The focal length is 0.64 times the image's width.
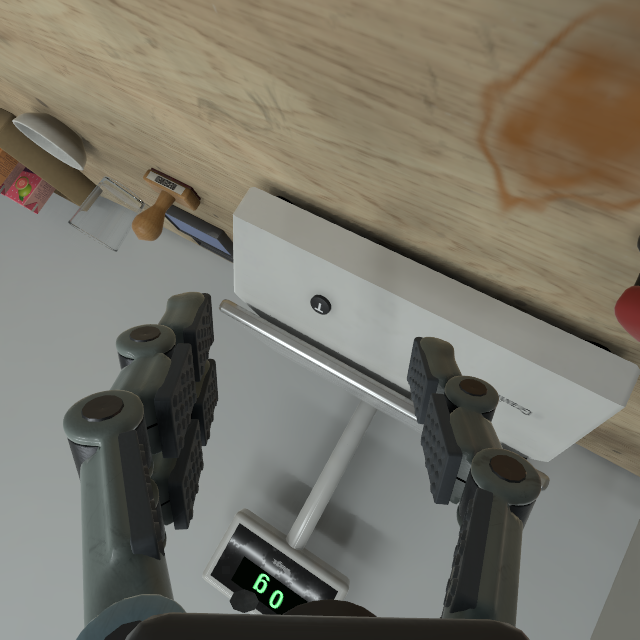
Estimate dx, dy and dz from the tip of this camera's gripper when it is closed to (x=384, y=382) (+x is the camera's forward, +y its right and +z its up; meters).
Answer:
(0.261, 0.065, -0.045)

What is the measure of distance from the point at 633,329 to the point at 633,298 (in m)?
0.013

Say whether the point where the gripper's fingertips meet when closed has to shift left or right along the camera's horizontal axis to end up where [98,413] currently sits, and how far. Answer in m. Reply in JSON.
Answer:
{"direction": "left", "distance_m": 0.042}

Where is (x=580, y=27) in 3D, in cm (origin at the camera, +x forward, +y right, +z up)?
(11.8, 7.3, 8.2)

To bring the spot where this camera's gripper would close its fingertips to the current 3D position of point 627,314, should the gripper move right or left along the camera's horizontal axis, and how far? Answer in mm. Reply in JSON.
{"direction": "right", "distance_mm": 119}

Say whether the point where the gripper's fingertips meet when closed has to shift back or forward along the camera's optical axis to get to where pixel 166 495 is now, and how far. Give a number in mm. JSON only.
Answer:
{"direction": "back", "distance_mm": 38}

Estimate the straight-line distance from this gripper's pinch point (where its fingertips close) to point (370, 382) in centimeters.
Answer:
22.6

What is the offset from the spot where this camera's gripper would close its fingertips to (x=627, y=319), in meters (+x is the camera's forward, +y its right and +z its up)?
(0.015, 0.120, 0.015)

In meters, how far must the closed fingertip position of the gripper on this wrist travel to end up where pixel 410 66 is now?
0.119

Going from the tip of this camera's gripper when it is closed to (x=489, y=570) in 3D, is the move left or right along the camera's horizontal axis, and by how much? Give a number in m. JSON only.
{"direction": "right", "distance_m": 0.033}

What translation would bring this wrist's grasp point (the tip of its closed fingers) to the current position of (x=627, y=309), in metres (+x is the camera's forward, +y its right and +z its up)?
(0.014, 0.119, 0.019)

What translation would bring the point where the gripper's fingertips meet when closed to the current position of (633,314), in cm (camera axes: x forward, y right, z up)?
(1.2, 11.9, 1.7)

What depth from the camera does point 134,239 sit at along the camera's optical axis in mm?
820

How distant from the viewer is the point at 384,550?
2.077ft

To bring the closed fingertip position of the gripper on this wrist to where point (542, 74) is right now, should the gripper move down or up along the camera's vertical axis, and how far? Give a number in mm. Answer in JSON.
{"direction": "up", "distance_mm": 95}

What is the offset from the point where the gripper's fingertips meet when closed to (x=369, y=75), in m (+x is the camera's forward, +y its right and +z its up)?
(0.031, 0.023, 0.118)

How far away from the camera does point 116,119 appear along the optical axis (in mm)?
391

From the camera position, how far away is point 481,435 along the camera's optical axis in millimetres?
106
